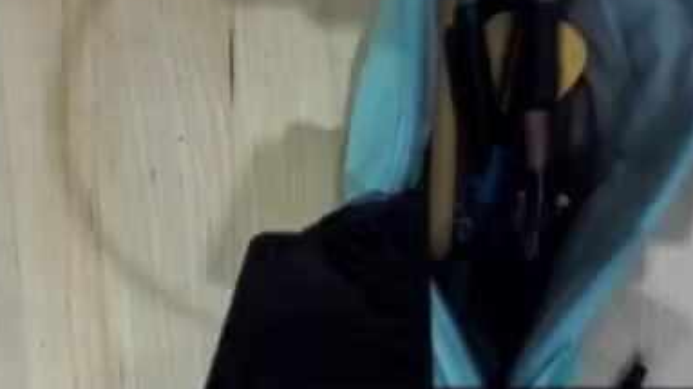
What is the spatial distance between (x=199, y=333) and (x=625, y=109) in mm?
204

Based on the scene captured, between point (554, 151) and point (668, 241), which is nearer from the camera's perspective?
point (554, 151)

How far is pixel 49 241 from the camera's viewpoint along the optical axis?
0.301 metres

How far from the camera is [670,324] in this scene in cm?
29.3

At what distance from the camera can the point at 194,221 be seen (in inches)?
11.66

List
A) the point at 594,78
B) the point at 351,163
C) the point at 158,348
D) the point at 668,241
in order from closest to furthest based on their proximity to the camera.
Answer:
the point at 594,78 → the point at 351,163 → the point at 668,241 → the point at 158,348

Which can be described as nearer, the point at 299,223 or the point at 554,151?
the point at 554,151

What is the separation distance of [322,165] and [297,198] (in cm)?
1.8

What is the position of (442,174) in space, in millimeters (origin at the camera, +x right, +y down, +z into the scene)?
(37, -8, 253)

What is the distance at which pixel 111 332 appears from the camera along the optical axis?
308mm

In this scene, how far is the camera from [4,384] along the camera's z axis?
315 mm

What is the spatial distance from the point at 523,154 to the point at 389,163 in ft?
0.167

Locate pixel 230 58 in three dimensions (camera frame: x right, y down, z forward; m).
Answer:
(-0.048, -0.057, 0.282)

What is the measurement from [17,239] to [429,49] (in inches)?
7.68

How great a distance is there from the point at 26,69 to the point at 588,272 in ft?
0.777

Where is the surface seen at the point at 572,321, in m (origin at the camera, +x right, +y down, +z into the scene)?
(0.078, 0.044, 0.221)

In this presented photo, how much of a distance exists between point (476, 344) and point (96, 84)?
0.188 metres

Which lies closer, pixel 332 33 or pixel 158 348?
pixel 332 33

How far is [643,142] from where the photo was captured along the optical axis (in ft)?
0.700

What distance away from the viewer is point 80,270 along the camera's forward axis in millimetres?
303

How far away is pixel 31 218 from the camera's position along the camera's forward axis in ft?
0.983

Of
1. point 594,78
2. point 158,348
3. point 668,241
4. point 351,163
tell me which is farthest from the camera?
point 158,348

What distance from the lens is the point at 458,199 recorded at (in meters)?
0.254
